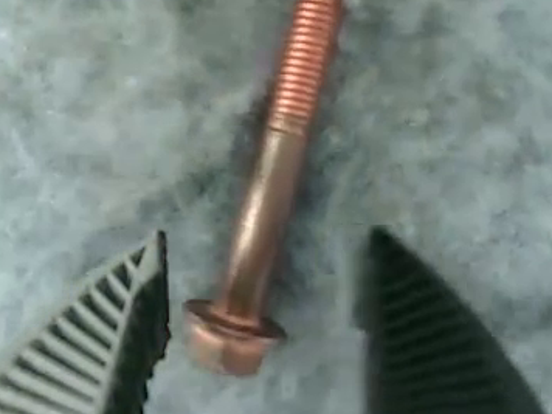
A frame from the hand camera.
I want to know how far the surface at (16, 326) is from the surface at (182, 126). Report lengths in cm. -> 5 cm
How far off is the bolt at (265, 175) from whoever took this picture, in cm? -> 12 cm
Compute the norm of the vector from the surface at (442, 307) to the bolt at (265, 175). Report lengths in cm. -> 4 cm
Calculate the distance from the surface at (422, 227) to the surface at (58, 242). Report lengths in cm. -> 7 cm
Where along the depth axis is the surface at (383, 202), counting from the camera, in cm? -> 13 cm
Calculate the distance from the surface at (163, 188) to the surface at (383, 202). Report lengths in cm. -> 4 cm
From this vantage point, how far off is the surface at (442, 307), in cm? -> 11 cm
